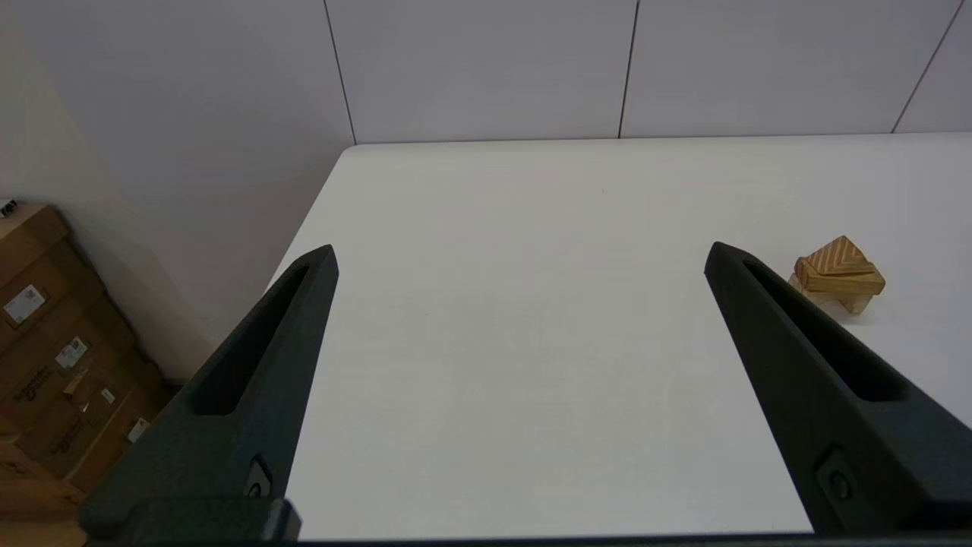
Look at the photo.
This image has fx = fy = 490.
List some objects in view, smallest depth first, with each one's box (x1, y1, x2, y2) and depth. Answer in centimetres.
wooden block: [794, 258, 885, 296], 41.3 cm
wooden block: [806, 236, 876, 276], 41.6 cm
brown cardboard box: [0, 204, 68, 286], 83.3 cm
brown cardboard box: [0, 241, 87, 352], 84.5 cm
brown cardboard box: [0, 398, 98, 480], 92.1 cm
brown cardboard box: [0, 479, 85, 516], 95.7 cm
brown cardboard box: [0, 299, 133, 434], 100.2 cm
brown cardboard box: [64, 347, 140, 429], 100.9 cm
brown cardboard box: [65, 389, 158, 492], 111.7 cm

